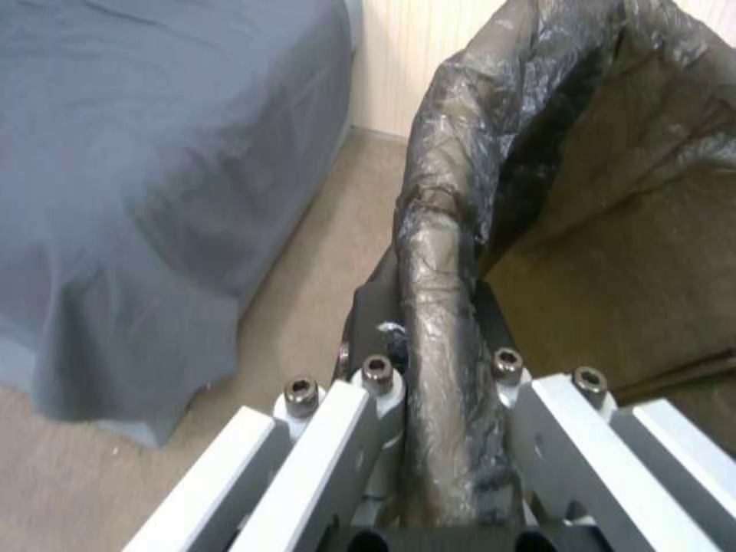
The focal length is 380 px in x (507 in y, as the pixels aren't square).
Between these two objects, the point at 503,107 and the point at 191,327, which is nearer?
the point at 503,107

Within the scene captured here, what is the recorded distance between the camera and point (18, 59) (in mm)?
497

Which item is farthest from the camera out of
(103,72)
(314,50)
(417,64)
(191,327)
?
(417,64)

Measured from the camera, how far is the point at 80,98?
0.427 meters

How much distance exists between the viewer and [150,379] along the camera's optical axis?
15.07 inches

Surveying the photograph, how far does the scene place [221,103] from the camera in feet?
1.478

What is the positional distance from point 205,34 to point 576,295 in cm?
58.9

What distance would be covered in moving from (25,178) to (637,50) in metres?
0.454

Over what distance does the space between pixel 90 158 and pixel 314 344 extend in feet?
1.190

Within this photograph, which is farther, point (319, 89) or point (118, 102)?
point (319, 89)

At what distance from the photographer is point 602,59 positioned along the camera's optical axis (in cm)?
14.0

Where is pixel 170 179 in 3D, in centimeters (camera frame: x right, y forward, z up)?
(-20.2, 37.8, 7.7)

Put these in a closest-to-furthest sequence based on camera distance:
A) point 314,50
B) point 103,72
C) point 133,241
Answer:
point 133,241 → point 103,72 → point 314,50

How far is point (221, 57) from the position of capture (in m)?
0.519

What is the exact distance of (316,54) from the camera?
2.117ft

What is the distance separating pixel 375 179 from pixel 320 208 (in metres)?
0.160

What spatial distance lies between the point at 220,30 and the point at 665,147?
607 mm

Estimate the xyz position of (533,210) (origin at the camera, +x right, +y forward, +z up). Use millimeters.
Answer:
(81, 188, 27)

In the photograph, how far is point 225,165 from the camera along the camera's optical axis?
0.441m

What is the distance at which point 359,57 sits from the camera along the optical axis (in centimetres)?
94.9

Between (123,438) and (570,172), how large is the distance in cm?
59.2

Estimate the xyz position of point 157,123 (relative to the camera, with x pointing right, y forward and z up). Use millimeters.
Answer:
(-231, 405, 129)
